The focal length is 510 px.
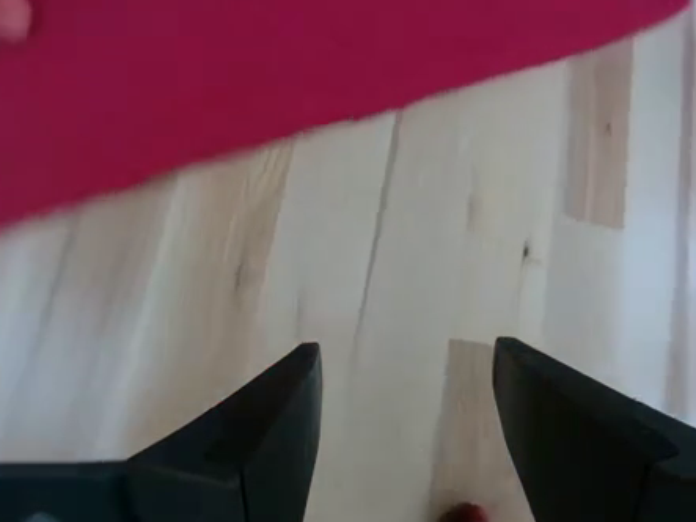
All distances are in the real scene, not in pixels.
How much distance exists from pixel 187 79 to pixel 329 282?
0.108m

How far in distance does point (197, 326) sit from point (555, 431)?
162mm

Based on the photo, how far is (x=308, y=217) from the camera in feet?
0.754

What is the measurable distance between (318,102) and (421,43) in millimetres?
66

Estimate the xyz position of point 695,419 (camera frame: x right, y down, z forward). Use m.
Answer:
(0.180, 0.082, 0.255)

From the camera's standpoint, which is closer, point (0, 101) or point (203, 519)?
point (203, 519)

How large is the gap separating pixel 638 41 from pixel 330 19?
18.6cm

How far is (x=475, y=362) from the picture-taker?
0.234m

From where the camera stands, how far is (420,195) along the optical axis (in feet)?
0.803

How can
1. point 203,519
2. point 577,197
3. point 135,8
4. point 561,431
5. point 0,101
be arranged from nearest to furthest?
point 203,519
point 561,431
point 0,101
point 135,8
point 577,197

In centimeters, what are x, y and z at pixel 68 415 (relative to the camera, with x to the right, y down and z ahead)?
(-10.6, 5.9, 19.2)

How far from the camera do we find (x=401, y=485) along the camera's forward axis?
8.44 inches

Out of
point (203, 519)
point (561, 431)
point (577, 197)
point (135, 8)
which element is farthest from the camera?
point (577, 197)

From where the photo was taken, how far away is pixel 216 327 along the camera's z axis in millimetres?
211

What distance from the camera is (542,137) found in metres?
0.268

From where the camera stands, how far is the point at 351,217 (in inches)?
9.23

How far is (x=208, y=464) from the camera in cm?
5.8

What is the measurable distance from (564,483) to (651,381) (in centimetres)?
21.8

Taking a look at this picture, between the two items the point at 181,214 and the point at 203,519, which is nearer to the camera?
the point at 203,519

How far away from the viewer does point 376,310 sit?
22.8 cm

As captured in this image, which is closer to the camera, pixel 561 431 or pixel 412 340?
pixel 561 431

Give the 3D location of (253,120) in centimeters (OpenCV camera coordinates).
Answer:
(-4.2, -6.2, 22.7)

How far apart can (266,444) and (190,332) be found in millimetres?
153
